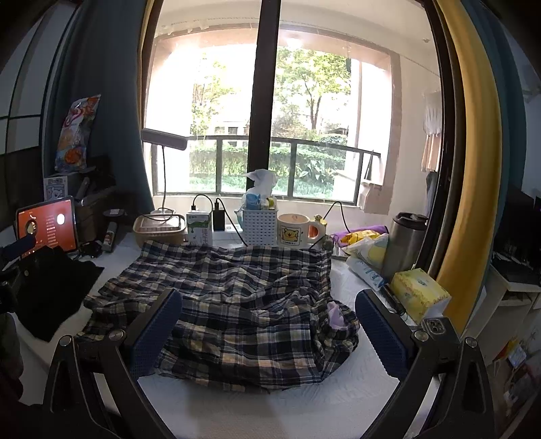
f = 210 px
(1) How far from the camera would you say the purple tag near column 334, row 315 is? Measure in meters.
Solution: 0.307 m
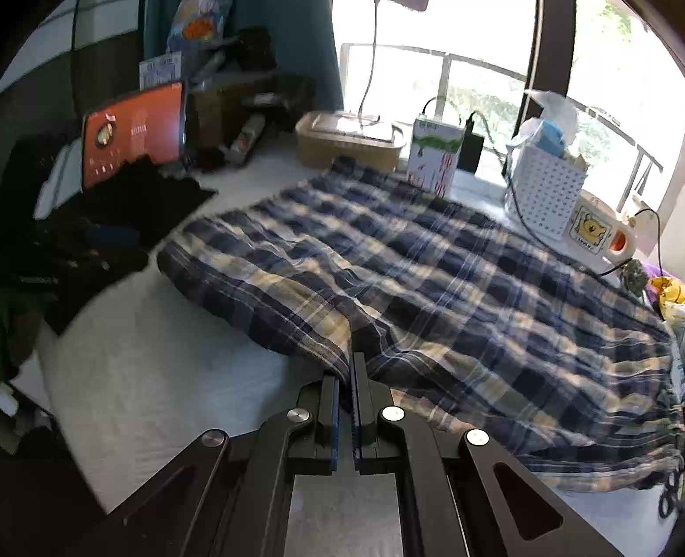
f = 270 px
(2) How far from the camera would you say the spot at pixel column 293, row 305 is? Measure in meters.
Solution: 0.136 m
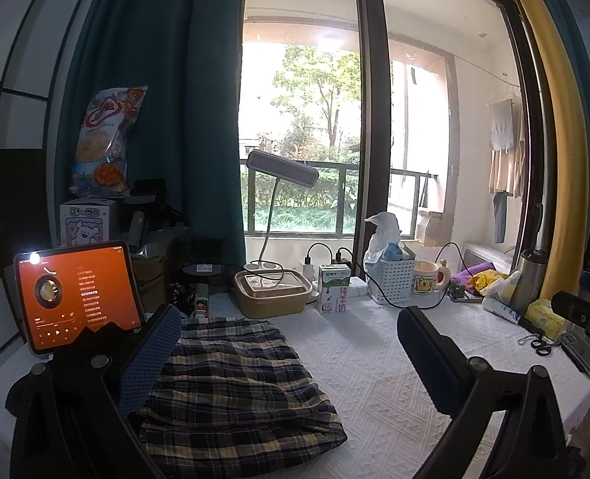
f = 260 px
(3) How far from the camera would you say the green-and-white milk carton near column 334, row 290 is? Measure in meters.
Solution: 0.545 m
